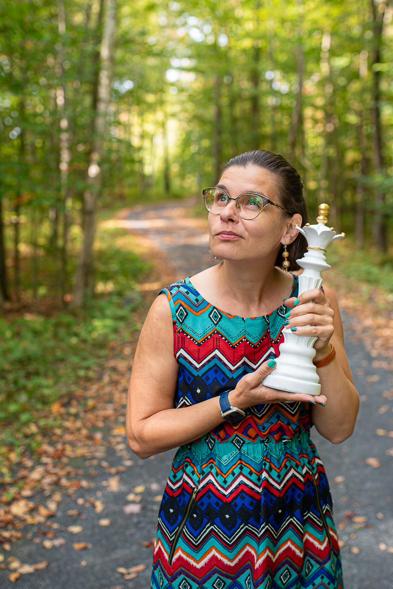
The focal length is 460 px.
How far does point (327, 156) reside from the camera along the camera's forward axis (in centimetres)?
1920

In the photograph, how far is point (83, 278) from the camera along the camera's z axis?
9404 mm

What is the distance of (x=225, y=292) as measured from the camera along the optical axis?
1657 millimetres

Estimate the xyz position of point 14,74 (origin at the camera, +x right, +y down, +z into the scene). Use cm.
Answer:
(-322, -391, 824)

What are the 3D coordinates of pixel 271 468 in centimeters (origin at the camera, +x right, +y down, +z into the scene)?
(26, 61, 158)

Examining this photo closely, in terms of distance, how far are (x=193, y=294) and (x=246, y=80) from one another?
23.0 metres

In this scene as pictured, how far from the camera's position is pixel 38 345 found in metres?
7.26

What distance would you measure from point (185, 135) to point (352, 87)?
1228cm

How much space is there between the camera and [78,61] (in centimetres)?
790

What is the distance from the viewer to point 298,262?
148 centimetres

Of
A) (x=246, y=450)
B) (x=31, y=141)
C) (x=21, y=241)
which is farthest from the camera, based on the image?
(x=21, y=241)

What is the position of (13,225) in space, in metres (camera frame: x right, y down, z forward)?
(-4.37, -1.64, 11.13)

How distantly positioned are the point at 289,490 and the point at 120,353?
6.16 meters

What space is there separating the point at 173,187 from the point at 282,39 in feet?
93.4

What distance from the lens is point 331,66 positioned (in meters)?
15.9

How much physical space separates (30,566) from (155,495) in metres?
1.24

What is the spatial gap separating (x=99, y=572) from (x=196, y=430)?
2.69 metres

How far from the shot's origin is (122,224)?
22499 mm

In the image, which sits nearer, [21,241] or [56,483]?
[56,483]

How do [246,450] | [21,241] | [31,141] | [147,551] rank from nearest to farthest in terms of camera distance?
[246,450] → [147,551] → [31,141] → [21,241]

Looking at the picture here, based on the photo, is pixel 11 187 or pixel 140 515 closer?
pixel 140 515

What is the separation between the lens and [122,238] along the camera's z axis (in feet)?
58.7
